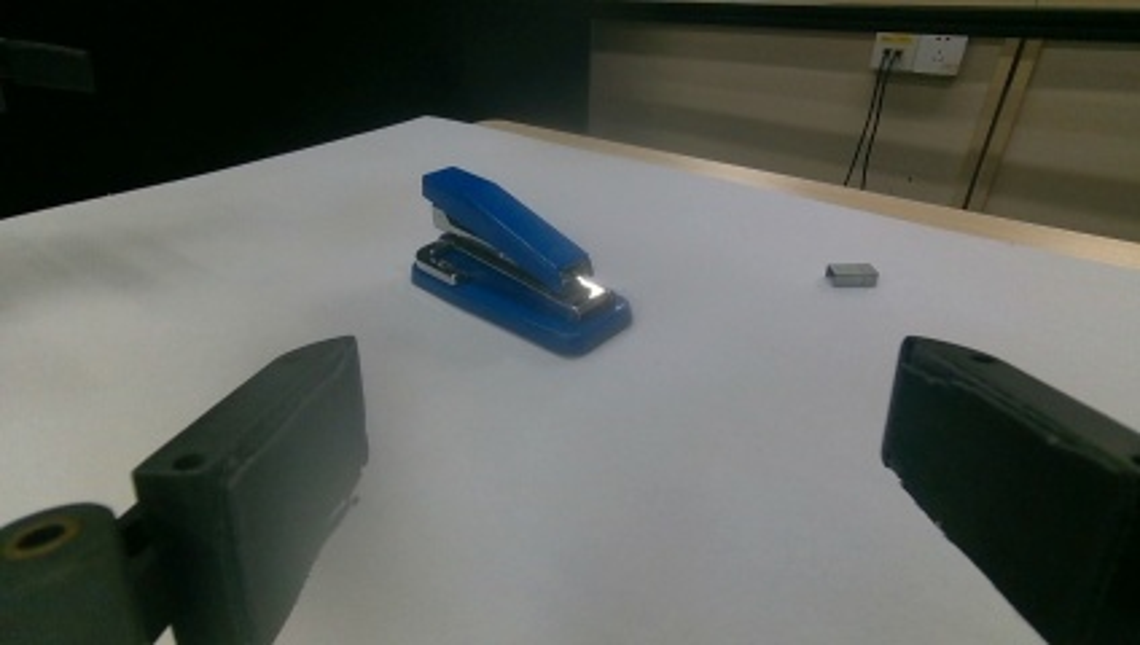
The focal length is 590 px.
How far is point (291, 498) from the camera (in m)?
0.070
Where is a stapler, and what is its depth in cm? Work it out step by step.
Position in the image: (504, 267)
Endpoints: (491, 320), (542, 219)
Apparent span = √((542 − 491)² + (320 − 219)²) = 113 px
Actual span ≈ 5.7 cm
Depth = focal length × actual span ÷ apparent span = 590 × 5.7 ÷ 113 = 29.8 cm
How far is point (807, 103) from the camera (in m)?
1.366
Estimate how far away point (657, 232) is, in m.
0.390
